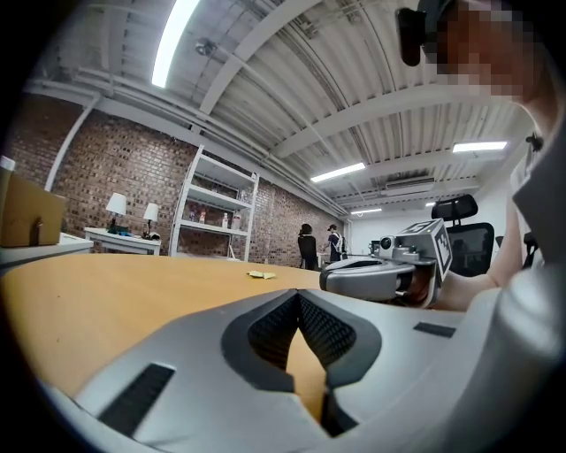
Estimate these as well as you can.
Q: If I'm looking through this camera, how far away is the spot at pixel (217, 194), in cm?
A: 156.5 centimeters
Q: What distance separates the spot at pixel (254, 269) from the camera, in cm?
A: 60.9 centimeters
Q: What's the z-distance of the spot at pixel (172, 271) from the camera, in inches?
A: 12.9 inches
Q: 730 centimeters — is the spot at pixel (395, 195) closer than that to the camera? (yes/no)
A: Yes
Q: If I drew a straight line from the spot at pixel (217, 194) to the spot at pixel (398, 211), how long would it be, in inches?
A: 210.6 inches
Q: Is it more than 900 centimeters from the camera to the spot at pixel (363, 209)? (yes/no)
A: No
